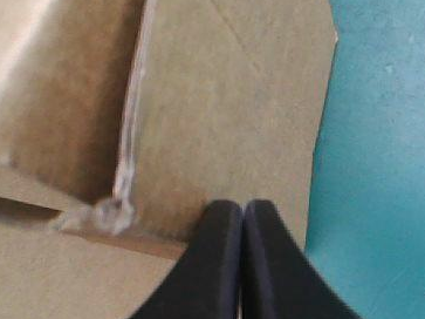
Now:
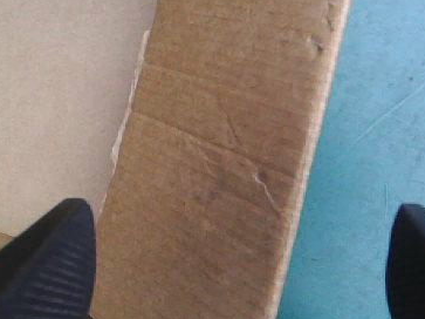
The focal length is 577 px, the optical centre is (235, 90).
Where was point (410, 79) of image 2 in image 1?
out of view
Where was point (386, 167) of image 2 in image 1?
out of view
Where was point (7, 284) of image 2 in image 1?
on the gripper
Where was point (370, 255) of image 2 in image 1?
out of view
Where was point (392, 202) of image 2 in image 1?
out of view
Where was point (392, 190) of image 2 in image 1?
out of view
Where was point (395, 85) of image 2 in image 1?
out of view
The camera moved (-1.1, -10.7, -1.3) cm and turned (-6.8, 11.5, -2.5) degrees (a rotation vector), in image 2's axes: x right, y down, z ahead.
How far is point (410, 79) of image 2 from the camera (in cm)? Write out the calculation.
In image 1: out of view, so can't triangulate
Estimated depth ≈ 27.5 cm
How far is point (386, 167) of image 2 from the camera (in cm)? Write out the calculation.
In image 1: out of view, so can't triangulate
Estimated depth ≈ 27.5 cm
